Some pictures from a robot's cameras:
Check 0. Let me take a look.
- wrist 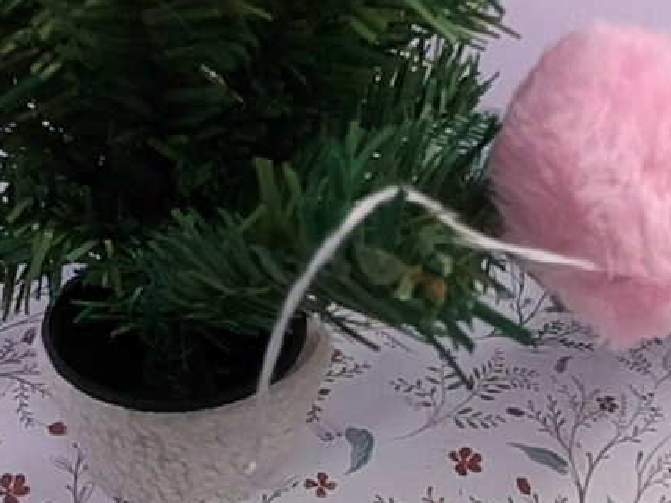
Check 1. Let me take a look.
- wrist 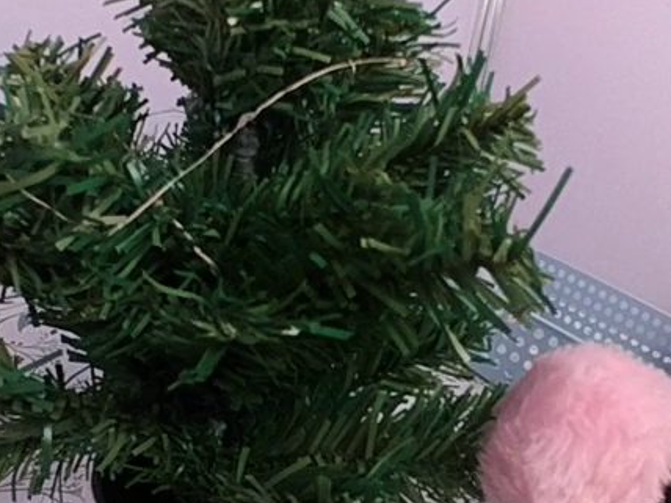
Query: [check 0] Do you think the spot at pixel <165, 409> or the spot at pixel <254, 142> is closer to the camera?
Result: the spot at pixel <254, 142>
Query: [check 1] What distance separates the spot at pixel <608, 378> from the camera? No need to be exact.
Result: about 11 cm
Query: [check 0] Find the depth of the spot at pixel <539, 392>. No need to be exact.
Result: about 27 cm
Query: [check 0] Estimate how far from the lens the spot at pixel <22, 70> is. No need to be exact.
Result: about 9 cm
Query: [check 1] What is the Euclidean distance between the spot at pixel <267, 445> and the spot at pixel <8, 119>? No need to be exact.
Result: about 11 cm
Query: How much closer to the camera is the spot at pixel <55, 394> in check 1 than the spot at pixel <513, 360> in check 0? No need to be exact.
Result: 17 cm
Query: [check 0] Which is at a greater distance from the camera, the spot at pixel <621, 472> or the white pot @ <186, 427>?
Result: the spot at pixel <621, 472>
